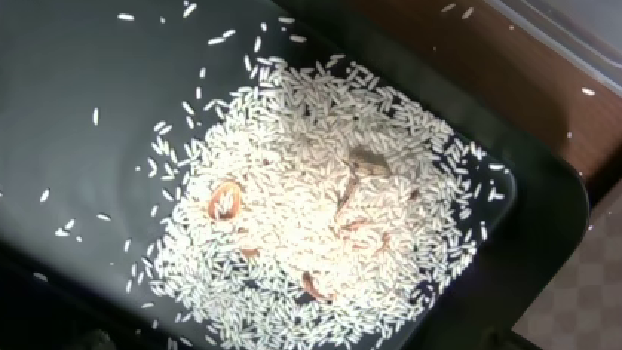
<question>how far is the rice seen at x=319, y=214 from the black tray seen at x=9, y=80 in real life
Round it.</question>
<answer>15 centimeters</answer>
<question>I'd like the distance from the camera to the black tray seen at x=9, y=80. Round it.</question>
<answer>20 centimeters</answer>
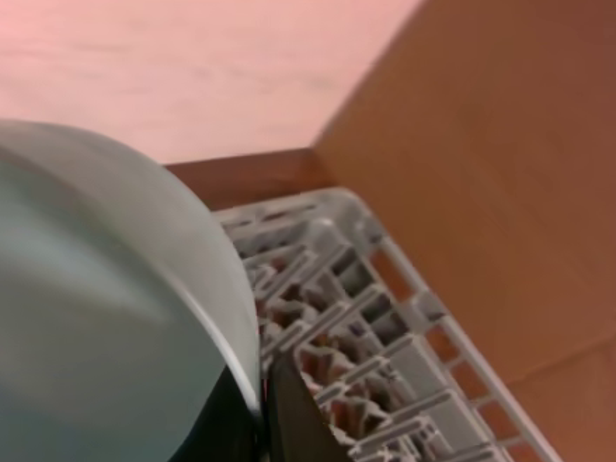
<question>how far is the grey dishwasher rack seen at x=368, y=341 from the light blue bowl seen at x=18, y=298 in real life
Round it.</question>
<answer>41 centimeters</answer>
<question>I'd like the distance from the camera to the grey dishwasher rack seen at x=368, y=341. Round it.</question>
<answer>49 centimeters</answer>
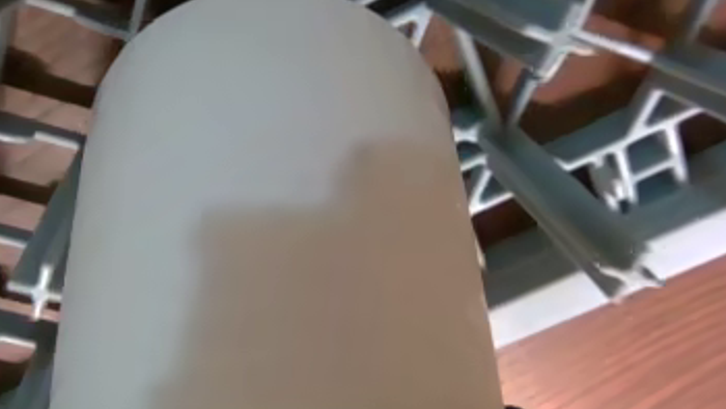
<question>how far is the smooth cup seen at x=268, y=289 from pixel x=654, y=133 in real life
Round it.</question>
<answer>19 centimeters</answer>
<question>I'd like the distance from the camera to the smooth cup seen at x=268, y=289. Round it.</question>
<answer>8 centimeters</answer>
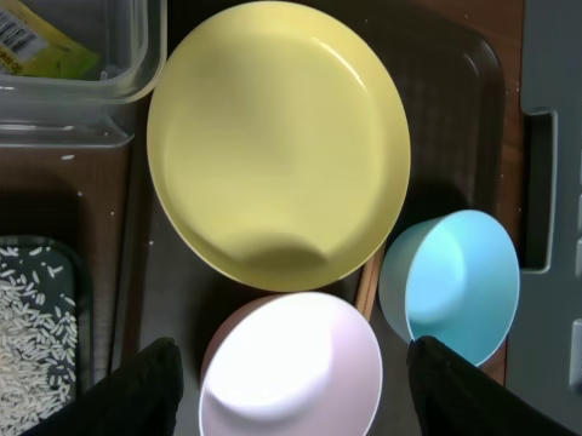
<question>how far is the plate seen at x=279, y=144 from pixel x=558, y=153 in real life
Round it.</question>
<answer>26 centimeters</answer>
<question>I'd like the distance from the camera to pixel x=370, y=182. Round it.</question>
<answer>30 centimeters</answer>
